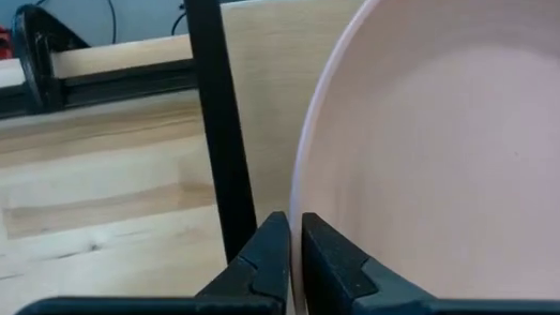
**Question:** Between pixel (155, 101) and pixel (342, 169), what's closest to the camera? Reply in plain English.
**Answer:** In this photo, of pixel (155, 101) and pixel (342, 169), the one closer to the camera is pixel (342, 169).

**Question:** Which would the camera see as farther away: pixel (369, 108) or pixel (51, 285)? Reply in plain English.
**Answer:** Ranking pixel (369, 108) and pixel (51, 285) by depth, the farther comes out as pixel (51, 285).

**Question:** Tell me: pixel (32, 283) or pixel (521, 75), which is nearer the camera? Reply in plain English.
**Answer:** Comparing pixel (32, 283) with pixel (521, 75), the nearer to the camera is pixel (521, 75).

